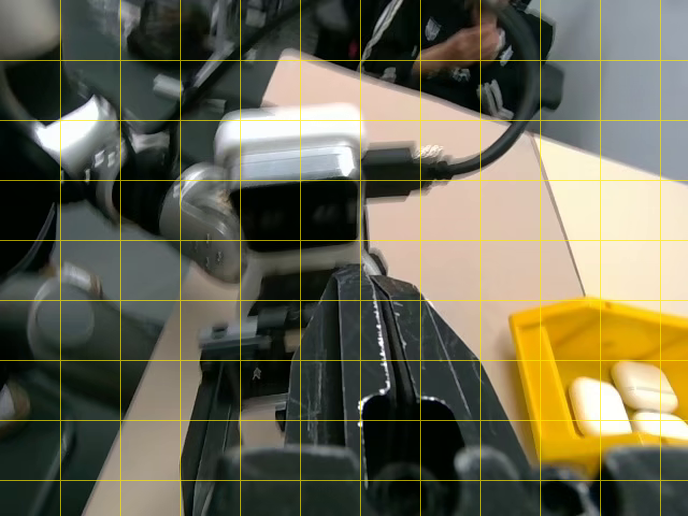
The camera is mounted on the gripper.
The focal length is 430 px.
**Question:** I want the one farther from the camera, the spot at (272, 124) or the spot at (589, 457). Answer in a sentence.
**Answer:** The spot at (589, 457) is the farther one.

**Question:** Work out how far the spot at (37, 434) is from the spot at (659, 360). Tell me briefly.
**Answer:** roughly 38.9 in

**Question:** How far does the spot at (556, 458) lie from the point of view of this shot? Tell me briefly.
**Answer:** About 11.0 in from the camera.

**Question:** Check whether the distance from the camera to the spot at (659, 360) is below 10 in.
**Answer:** nope

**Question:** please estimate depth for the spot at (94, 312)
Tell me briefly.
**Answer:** Somewhere near 17.5 in.

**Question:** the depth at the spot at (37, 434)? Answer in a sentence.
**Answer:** It's roughly 31.5 in from the lens.

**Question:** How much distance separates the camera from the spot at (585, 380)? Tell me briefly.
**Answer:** About 13.3 in from the camera.

